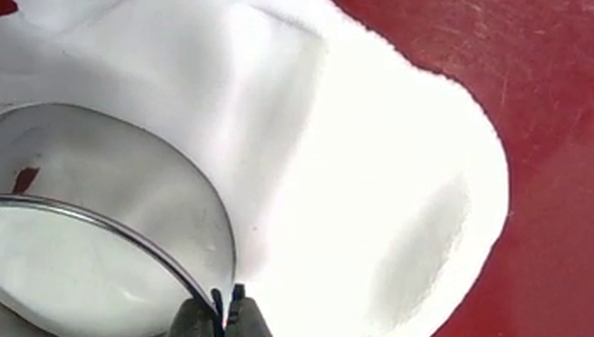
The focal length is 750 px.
1. please estimate depth for point (47, 4)
About 137 millimeters.
2. please estimate depth for point (327, 251)
About 159 millimeters.
3. please estimate depth for point (114, 63)
About 143 millimeters.
4. please estimate depth for point (384, 99)
About 144 millimeters.
5. please estimate depth for point (176, 97)
About 146 millimeters.
6. please estimate depth for point (527, 170)
About 153 millimeters.
